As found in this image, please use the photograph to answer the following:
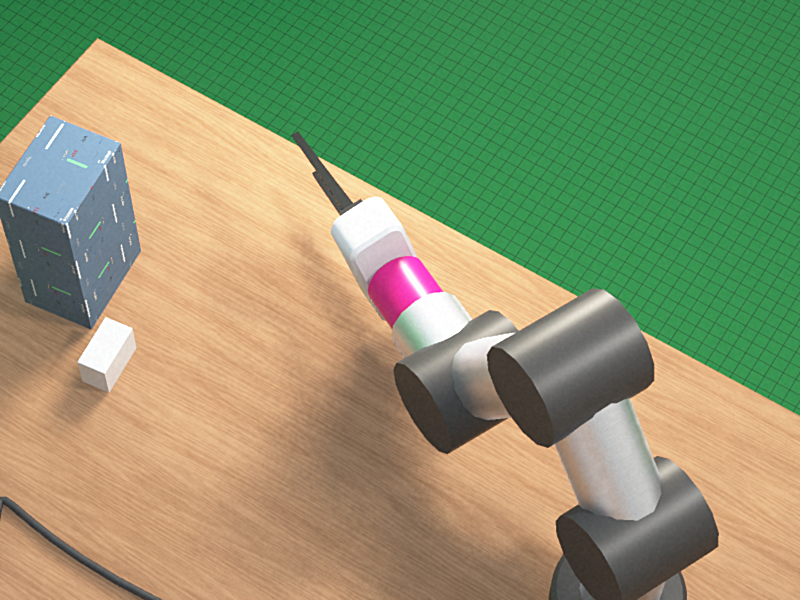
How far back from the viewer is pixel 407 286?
5.009 feet

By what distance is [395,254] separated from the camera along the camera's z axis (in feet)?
5.068

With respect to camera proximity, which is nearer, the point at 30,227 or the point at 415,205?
the point at 30,227

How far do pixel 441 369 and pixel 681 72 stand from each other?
137.2 cm

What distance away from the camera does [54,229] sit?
152.3 centimetres

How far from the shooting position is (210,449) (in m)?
1.592

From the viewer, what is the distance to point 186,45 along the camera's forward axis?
273.5cm

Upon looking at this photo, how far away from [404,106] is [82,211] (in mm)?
1201

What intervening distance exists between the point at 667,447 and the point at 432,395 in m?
0.257

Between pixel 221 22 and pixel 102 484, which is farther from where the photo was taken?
pixel 221 22

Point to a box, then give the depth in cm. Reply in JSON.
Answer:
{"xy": [70, 221], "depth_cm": 151.4}

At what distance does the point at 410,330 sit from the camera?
1.505 meters

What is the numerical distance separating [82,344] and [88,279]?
7.3cm

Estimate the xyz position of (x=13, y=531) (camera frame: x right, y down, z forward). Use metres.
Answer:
(-0.316, 0.190, 1.550)

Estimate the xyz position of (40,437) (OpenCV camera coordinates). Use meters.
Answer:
(-0.303, 0.116, 1.595)

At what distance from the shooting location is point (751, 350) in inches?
97.88

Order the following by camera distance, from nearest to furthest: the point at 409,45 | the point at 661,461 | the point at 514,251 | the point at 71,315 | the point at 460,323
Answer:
the point at 661,461 → the point at 460,323 → the point at 71,315 → the point at 514,251 → the point at 409,45

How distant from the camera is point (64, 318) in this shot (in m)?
1.655
